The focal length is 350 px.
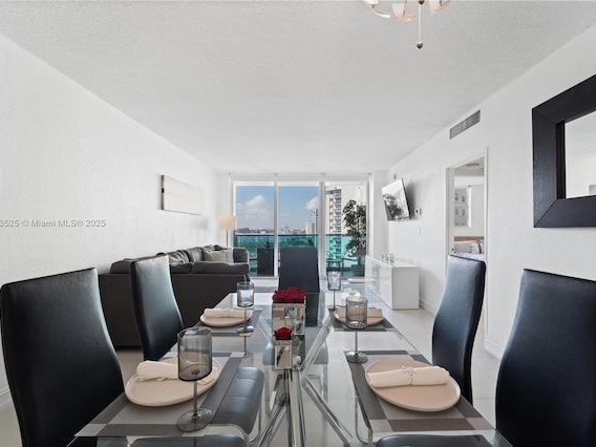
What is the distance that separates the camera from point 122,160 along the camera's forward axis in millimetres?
4028

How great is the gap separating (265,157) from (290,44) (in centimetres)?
391

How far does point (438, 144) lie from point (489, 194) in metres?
1.59

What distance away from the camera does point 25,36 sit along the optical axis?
2.45 meters

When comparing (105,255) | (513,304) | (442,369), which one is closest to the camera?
(442,369)

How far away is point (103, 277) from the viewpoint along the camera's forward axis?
3504mm

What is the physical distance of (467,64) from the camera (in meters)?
2.74

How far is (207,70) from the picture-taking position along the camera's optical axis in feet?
9.50

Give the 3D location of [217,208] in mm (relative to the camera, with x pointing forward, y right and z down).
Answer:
(8072, -1850, -352)

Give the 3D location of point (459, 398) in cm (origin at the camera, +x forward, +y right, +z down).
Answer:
(108, 51, 55)

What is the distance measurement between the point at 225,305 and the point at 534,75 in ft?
9.89

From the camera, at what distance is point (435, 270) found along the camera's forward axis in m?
4.78

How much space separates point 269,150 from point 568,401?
5.23 metres

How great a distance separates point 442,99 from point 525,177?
3.78 feet

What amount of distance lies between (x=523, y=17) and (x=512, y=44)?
335mm

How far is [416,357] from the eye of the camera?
1.47 m

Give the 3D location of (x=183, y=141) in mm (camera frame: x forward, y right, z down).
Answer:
(5216, -1708, -1227)

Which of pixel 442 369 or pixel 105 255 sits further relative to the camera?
pixel 105 255

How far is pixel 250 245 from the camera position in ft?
28.0

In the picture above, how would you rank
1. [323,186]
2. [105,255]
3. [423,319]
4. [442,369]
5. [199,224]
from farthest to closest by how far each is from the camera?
1. [323,186]
2. [199,224]
3. [423,319]
4. [105,255]
5. [442,369]

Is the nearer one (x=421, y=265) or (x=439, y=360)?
(x=439, y=360)

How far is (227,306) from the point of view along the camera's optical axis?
91.5 inches
